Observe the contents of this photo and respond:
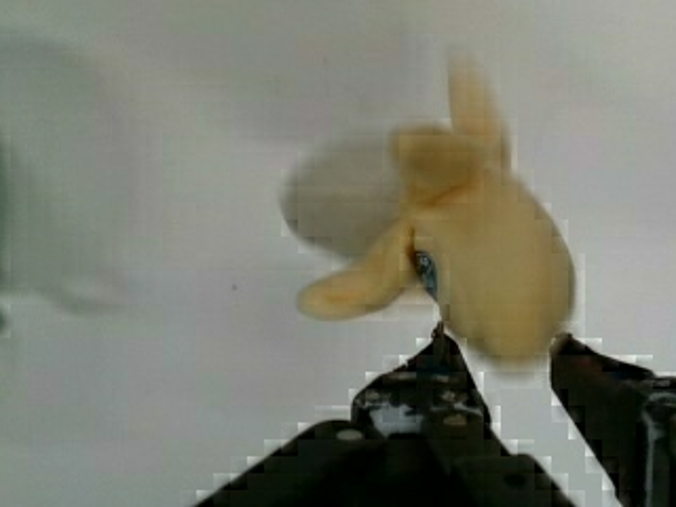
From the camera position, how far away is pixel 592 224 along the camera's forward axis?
305 millimetres

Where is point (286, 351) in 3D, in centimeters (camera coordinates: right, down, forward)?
(-2.4, 4.7, 31.2)

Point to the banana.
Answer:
(476, 254)

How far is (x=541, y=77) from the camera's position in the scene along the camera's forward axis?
305 mm

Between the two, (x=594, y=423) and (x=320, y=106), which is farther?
(x=320, y=106)

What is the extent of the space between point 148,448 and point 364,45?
0.214 metres

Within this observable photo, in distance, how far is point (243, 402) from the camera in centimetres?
31.2

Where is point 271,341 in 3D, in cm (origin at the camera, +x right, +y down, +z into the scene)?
(-3.1, 4.2, 31.3)

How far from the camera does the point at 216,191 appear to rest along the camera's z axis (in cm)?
31.9

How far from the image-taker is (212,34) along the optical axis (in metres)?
0.309

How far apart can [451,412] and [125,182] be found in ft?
0.816

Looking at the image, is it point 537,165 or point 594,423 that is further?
point 537,165

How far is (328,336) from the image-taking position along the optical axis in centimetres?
31.0

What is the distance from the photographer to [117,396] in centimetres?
31.7

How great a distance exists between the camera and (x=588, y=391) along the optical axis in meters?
0.148

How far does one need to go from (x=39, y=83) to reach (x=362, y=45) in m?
0.153

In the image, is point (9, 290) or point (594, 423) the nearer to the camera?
point (594, 423)

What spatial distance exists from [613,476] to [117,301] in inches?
9.76
